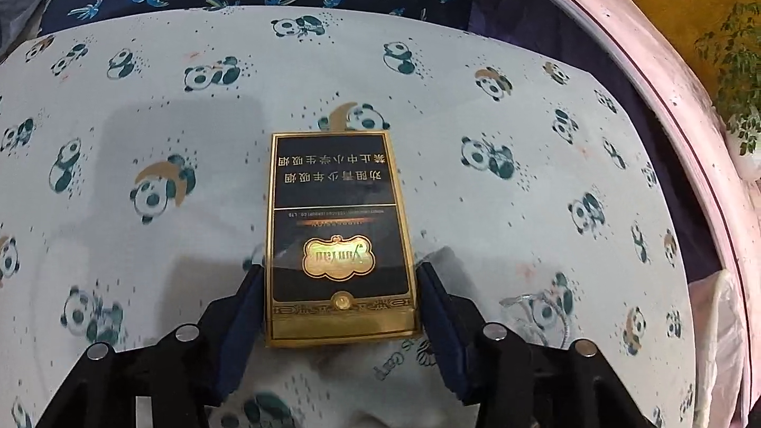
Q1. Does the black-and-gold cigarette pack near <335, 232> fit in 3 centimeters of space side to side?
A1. No

